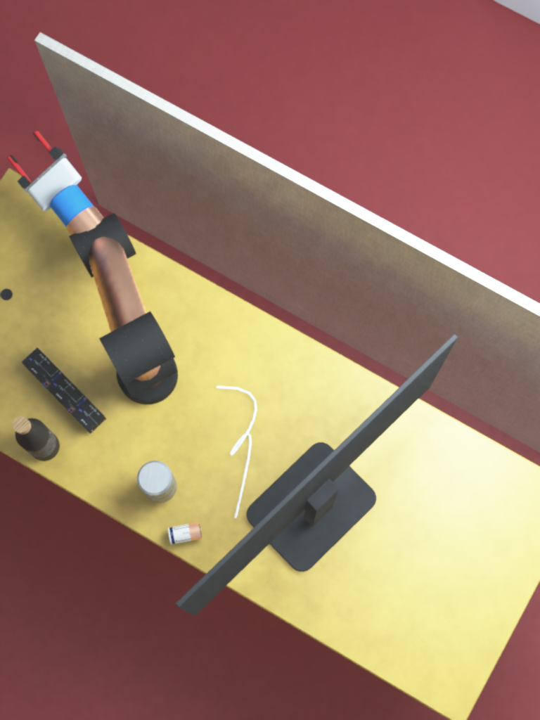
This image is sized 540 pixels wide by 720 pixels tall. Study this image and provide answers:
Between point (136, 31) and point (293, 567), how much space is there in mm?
1721

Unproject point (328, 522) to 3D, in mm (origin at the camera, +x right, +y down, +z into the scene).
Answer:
(113, 317, 2369)

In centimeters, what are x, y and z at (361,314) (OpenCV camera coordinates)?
(21.5, -10.6, 285.1)

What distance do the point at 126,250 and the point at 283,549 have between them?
65.6cm

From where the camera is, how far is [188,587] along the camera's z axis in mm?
3014

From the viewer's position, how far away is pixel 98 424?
2.416m

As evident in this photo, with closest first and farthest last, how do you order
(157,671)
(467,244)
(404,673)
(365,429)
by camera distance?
(365,429), (404,673), (157,671), (467,244)

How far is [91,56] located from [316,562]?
66.78 inches

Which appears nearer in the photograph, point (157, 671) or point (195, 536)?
point (195, 536)

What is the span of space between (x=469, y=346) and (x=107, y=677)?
1.201 metres

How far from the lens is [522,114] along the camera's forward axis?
3312 mm

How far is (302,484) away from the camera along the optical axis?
1.888m

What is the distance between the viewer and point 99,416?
2.394 meters

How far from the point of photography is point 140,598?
9.871 feet

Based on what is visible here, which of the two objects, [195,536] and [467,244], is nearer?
[195,536]

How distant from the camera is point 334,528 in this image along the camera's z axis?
2.366m

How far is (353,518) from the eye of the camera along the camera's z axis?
237.1cm
